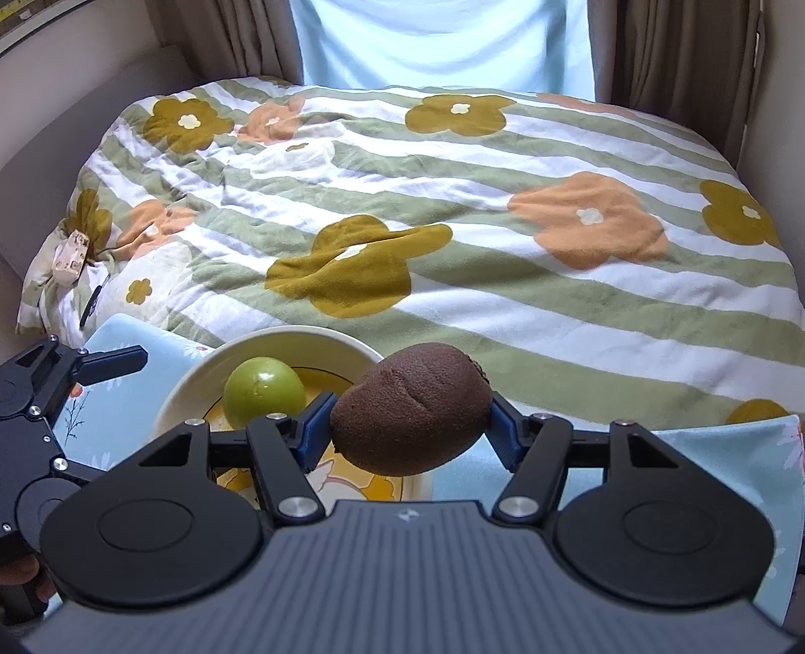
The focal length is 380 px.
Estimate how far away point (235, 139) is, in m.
0.99
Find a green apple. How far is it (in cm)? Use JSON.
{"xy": [261, 387], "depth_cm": 20.6}
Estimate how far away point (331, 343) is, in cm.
24.6
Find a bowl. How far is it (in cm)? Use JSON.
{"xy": [328, 359], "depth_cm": 25.2}
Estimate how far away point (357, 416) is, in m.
0.12
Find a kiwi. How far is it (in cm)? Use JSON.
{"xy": [417, 409], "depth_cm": 11.5}
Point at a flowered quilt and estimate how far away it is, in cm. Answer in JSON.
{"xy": [585, 248], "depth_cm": 53.0}
